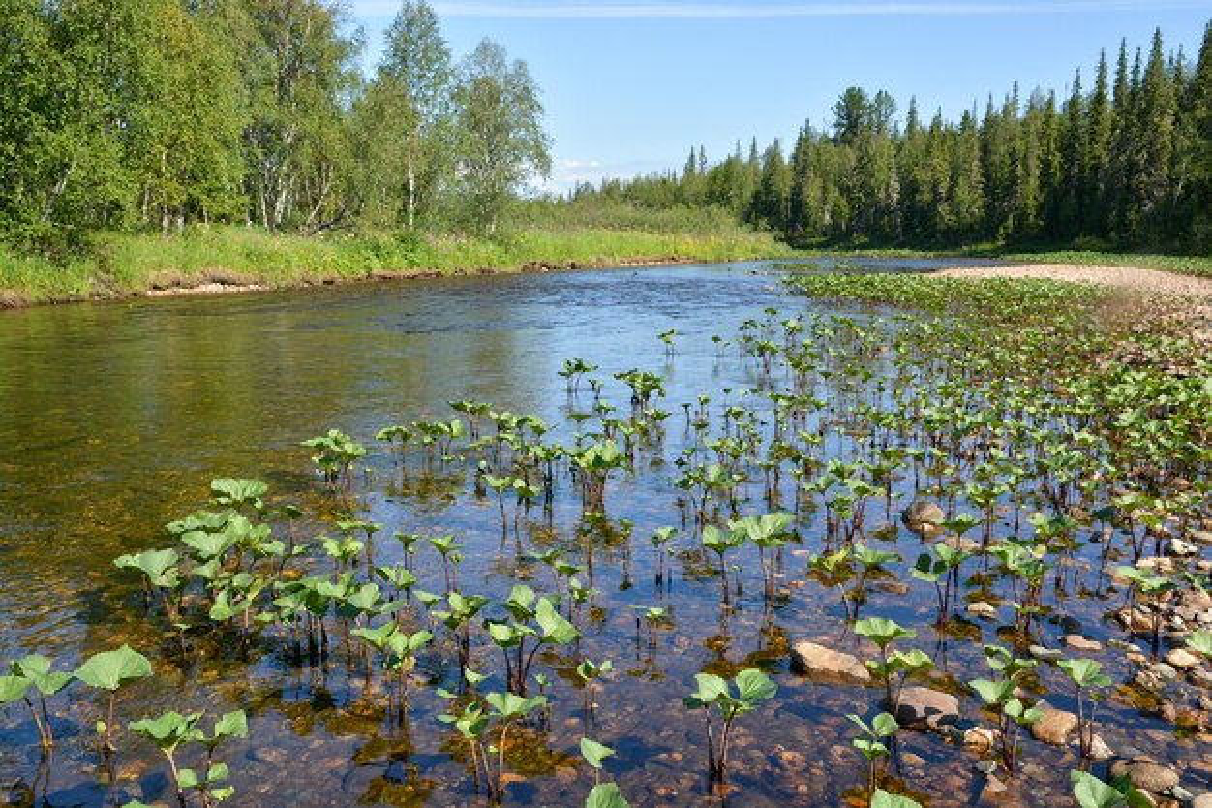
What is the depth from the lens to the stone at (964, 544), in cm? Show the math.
Opposite edges: (945, 538), (979, 549)
Physical size across the line of sight: about 34.8 cm
Apparent size = sqrt((979 - 945)^2 + (549 - 538)^2) = 36 px
Focal length: about 890 px
Distance from the camera = focal length * physical size / apparent size = 890 * 34.8 / 36 = 860.3 cm
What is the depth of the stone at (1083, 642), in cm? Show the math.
Opposite edges: (1063, 640), (1102, 646)
Physical size across the line of sight: about 30.4 cm
Apparent size = sqrt((1102 - 1063)^2 + (646 - 640)^2) = 39 px
Distance from the camera = focal length * physical size / apparent size = 890 * 30.4 / 39 = 693.7 cm
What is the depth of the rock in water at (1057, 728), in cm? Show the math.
Opposite edges: (1030, 726), (1077, 726)
Physical size across the line of sight: about 29.4 cm
Apparent size = 1077 - 1030 = 47 px
Distance from the camera = focal length * physical size / apparent size = 890 * 29.4 / 47 = 556.7 cm
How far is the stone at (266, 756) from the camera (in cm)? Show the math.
Opposite edges: (246, 752), (286, 757)
Physical size across the line of sight: about 25.0 cm
Apparent size = sqrt((286 - 246)^2 + (757 - 752)^2) = 40 px
Distance from the camera = focal length * physical size / apparent size = 890 * 25.0 / 40 = 556.2 cm
